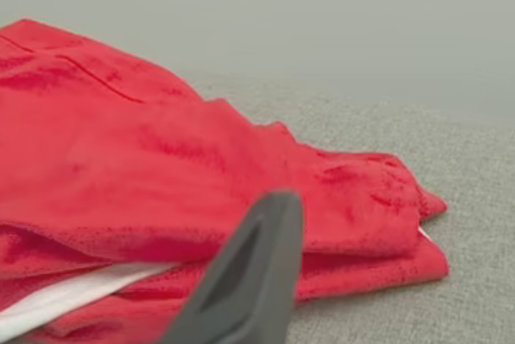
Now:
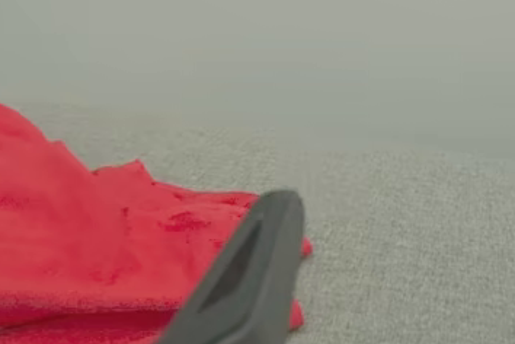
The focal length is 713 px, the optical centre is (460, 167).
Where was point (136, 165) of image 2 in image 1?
[278, 125]
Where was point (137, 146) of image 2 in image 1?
[271, 110]
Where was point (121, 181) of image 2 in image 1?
[274, 138]
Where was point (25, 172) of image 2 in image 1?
[196, 125]
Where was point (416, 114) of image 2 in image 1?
[511, 91]
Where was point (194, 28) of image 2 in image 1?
[300, 3]
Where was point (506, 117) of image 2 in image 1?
out of view
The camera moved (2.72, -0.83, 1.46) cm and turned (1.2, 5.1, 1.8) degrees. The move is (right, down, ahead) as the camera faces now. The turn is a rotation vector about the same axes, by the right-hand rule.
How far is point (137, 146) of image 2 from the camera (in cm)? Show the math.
Same point in image 1: (271, 110)
Lens distortion: small
Without the rotation = (271, 110) rotated by (-1.2, -5.1, -1.8) degrees = (200, 131)
Parallax in x = 200 - 137 = 63 px
Pixels from centre = 200 - 460 = -260 px
Depth = (focal length * move right - pixels from centre * move ahead) / parallax = (713 * 2.72 - (-260) * 1.46) / 63 = (1939.36 - (-379.6)) / 63 = 2318.96 / 63 = 36.8 cm
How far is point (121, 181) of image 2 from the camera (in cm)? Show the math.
Same point in image 1: (274, 138)
Lens distortion: small
Without the rotation = (274, 138) rotated by (-1.2, -5.1, -1.8) degrees = (204, 159)
Parallax in x = 204 - 121 = 83 px
Pixels from centre = 204 - 460 = -256 px
Depth = (focal length * move right - pixels from centre * move ahead) / parallax = (713 * 2.72 - (-256) * 1.46) / 83 = (1939.36 - (-373.76)) / 83 = 2313.12 / 83 = 27.9 cm
